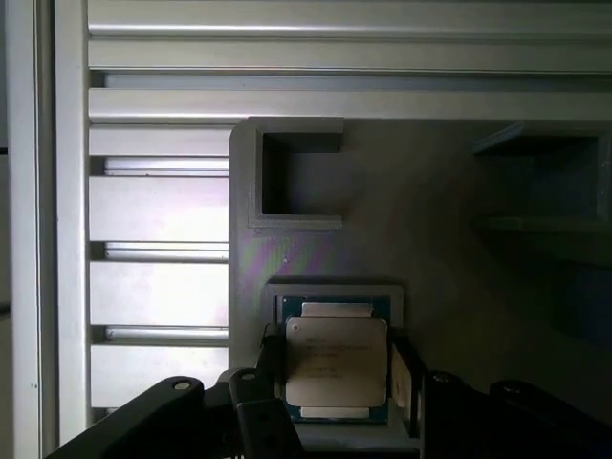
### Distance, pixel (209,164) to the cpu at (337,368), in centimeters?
10.6 centimeters

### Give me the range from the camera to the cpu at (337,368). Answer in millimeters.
157 millimeters

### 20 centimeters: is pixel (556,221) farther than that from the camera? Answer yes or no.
no

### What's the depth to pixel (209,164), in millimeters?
173 millimeters

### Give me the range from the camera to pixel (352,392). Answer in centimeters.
15.8 centimeters

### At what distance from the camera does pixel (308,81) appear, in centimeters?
17.1 centimeters

